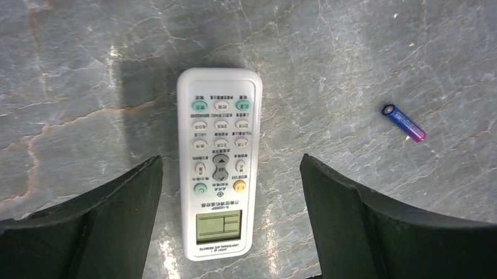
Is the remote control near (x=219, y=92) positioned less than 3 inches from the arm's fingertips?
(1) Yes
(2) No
(1) Yes
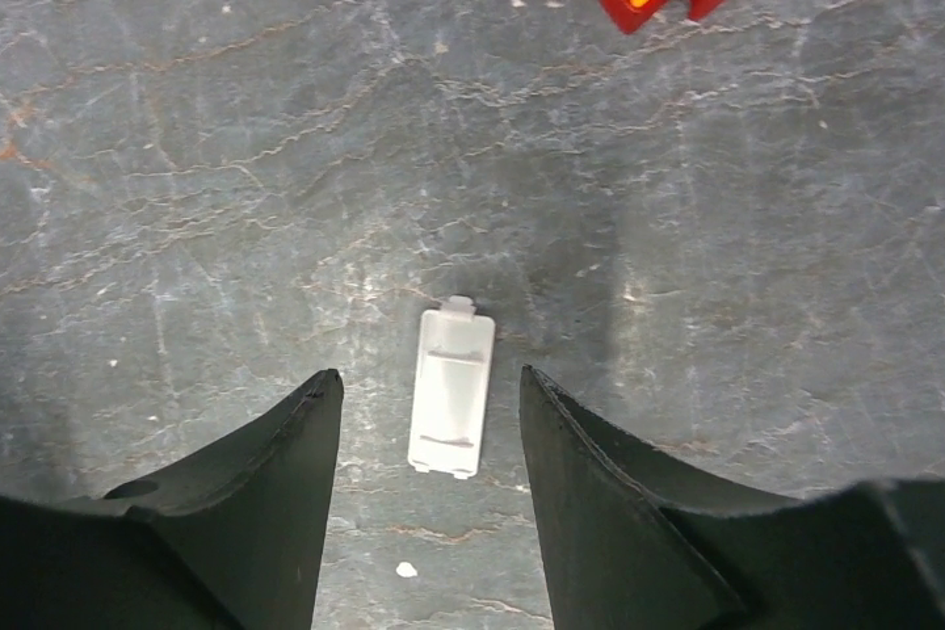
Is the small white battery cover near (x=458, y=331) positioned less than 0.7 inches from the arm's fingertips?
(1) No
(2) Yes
(1) No
